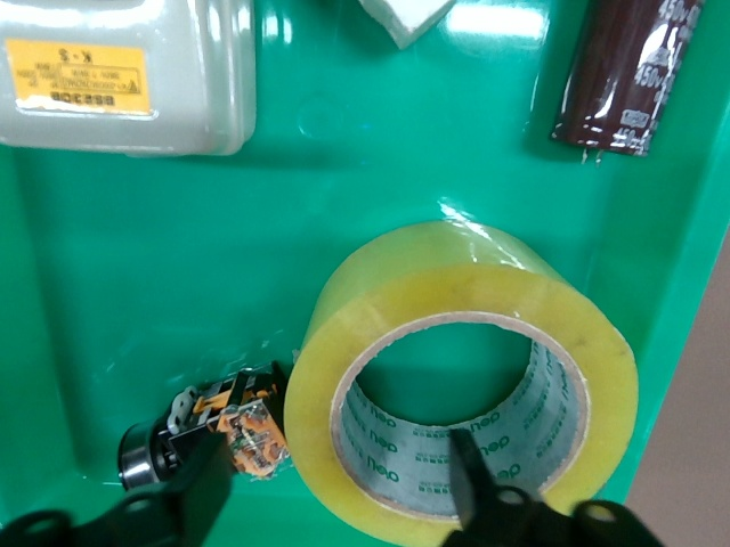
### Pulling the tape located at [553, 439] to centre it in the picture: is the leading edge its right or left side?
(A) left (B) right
(A) left

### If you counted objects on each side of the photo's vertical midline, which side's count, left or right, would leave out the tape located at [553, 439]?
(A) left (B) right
(A) left

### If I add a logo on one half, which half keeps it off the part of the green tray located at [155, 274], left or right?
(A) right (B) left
(A) right

